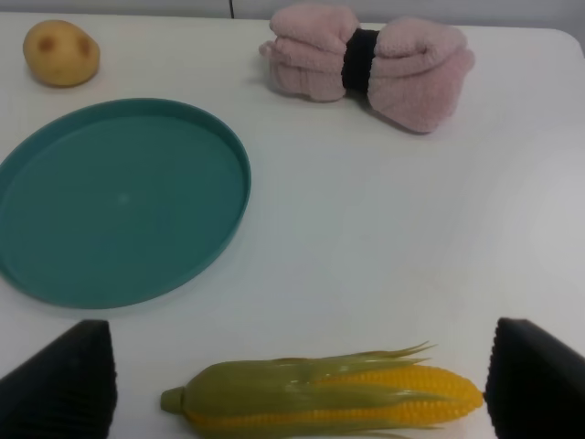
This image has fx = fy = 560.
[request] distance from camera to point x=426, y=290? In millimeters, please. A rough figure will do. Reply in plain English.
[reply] Seen from the camera, point x=426, y=290 lies at a depth of 440mm.
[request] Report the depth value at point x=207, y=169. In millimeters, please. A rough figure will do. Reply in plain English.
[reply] In this image, the depth of point x=207, y=169 is roughly 519mm.
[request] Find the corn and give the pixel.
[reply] x=321, y=407
